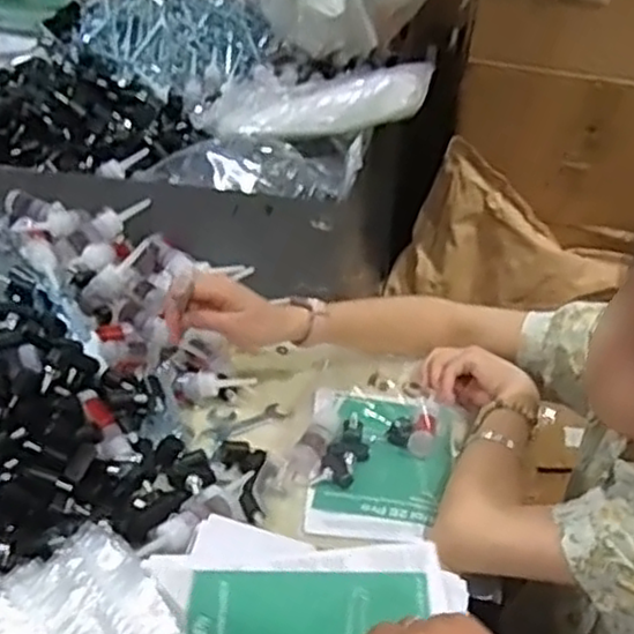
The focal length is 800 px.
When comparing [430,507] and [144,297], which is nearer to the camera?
[430,507]

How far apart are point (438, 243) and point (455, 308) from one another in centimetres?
68.0

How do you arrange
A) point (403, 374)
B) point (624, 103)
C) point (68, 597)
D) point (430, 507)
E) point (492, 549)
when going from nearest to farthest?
point (68, 597), point (492, 549), point (430, 507), point (403, 374), point (624, 103)

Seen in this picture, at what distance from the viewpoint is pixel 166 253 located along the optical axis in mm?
916

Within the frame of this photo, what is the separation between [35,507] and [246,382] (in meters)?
0.25

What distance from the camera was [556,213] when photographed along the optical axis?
161.8 centimetres

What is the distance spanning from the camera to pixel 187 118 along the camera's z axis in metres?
1.14

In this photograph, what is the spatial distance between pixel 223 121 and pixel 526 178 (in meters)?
0.72

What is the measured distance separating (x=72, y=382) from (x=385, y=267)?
3.589 feet

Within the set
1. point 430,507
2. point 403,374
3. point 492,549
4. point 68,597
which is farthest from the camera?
point 403,374

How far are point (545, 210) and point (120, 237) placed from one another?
1.00 meters

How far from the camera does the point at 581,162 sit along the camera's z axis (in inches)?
61.41

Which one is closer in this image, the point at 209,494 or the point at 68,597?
the point at 68,597

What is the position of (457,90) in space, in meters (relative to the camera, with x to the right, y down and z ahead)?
(0.271, -0.415, 1.602)

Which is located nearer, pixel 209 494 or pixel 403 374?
pixel 209 494

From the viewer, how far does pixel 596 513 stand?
60.8cm

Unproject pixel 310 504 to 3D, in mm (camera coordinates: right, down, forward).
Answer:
(-6, 166, 691)

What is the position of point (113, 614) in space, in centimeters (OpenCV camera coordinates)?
(-13.4, 19.6, 50.7)

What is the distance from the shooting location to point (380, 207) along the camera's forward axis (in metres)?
1.72

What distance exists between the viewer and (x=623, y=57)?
1524 millimetres

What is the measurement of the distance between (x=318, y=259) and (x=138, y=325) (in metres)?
0.23

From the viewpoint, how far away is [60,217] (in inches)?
35.34

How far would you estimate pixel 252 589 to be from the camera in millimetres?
561
